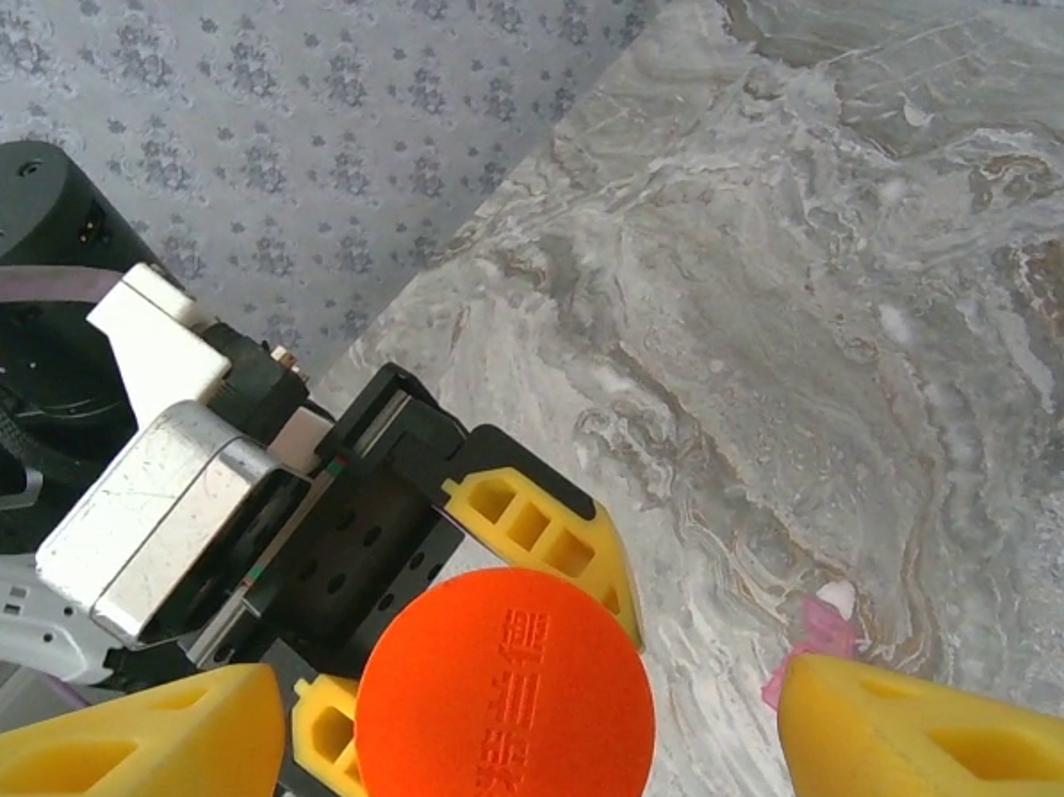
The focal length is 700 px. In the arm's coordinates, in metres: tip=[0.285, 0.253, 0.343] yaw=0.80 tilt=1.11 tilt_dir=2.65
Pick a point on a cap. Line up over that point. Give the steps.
Cap: pixel (503, 714)
Going straight down, the gripper lands at: (602, 723)
Gap right in the image ≈ -0.014 m
Gap up in the image ≈ 0.002 m
Image right, in the arm's axes = (cos(yaw), sin(yaw)) = (cos(0.80), sin(0.80)) = (0.697, 0.717)
Image up, in the arm's axes = (-sin(yaw), cos(yaw)) = (-0.717, 0.697)
Move = gap right · image right + gap up · image up = -0.014 · (0.697, 0.717) + 0.002 · (-0.717, 0.697) = (-0.011, -0.009) m
Target = tip + move = (0.285, 0.253) + (-0.011, -0.009) = (0.274, 0.244) m
Length of the move = √((-0.011)² + (-0.009)²) = 0.014 m
Lined up before moving (within 0.02 m)? 0.014 < 0.02, so yes
